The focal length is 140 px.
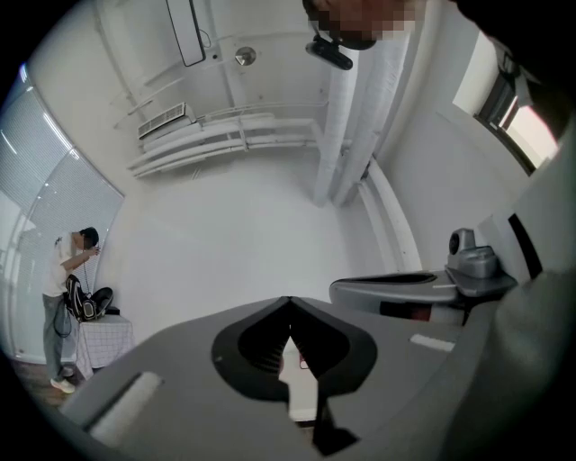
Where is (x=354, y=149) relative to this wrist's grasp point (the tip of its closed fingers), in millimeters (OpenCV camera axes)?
(445, -605, 697)

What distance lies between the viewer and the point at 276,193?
4.747ft

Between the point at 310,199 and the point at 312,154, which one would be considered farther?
the point at 312,154

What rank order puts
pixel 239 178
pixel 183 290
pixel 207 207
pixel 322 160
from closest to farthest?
pixel 322 160
pixel 183 290
pixel 207 207
pixel 239 178

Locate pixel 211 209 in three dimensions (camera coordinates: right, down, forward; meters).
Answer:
(-0.867, -0.227, 1.394)

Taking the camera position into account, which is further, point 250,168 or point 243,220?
point 250,168

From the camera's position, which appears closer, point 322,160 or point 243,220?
point 322,160

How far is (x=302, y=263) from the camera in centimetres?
111.0

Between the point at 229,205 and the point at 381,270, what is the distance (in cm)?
163.8

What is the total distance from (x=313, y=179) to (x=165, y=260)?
6.203 feet

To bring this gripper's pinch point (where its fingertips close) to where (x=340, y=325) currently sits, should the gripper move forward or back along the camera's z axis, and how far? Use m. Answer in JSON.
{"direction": "back", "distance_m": 0.051}

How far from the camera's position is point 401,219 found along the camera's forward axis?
64.3 centimetres

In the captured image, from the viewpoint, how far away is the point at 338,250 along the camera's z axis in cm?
114.5

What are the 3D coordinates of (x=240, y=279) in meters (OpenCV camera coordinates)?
(-0.398, 0.417, 1.060)

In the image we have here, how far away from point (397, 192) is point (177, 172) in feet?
9.488

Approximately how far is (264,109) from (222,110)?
0.536 metres

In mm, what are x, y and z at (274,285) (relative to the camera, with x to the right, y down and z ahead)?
(-108, 450, 1034)

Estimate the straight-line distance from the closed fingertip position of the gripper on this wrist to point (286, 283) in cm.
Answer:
100.5

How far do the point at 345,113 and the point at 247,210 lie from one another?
1.162 metres

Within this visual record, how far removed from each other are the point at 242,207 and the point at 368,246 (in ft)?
4.292

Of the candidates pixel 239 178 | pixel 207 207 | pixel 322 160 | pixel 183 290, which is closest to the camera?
pixel 322 160

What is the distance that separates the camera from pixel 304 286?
1024 millimetres

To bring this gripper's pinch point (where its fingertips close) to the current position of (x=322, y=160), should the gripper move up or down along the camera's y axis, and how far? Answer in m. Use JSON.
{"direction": "up", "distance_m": 0.553}

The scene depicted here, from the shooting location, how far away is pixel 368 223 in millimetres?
1256

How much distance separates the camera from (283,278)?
105.7 cm

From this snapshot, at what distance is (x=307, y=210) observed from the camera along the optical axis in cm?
133.6

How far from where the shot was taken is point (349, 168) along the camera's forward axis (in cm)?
94.0
